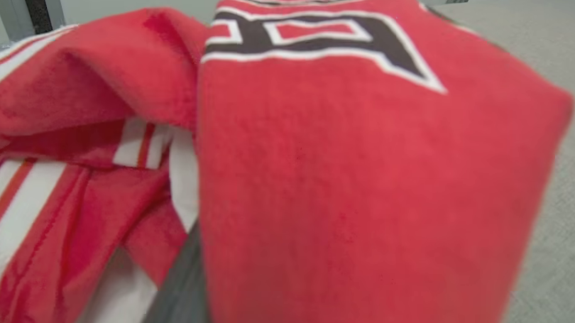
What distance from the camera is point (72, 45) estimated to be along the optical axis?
0.09 m

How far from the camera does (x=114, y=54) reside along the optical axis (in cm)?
8.5

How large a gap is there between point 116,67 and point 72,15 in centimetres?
49.9

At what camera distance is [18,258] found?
9.6 cm

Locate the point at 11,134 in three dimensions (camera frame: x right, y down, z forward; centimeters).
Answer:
(-8.1, -0.8, 9.7)

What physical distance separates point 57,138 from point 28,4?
0.47 meters

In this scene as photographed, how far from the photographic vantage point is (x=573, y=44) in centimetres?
42.2

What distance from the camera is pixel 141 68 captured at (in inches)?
3.41

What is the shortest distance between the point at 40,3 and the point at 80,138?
18.36 inches

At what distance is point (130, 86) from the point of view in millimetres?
85

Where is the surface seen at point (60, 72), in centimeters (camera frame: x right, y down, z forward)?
(-6.2, -2.4, 9.0)

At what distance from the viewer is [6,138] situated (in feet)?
0.33

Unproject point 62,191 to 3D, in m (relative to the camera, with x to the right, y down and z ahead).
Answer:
(-0.071, 0.009, 0.106)

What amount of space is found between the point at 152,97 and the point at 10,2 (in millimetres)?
495

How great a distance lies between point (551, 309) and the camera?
0.582 ft

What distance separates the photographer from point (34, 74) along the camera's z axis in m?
0.09

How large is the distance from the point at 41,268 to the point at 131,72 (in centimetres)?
6.3
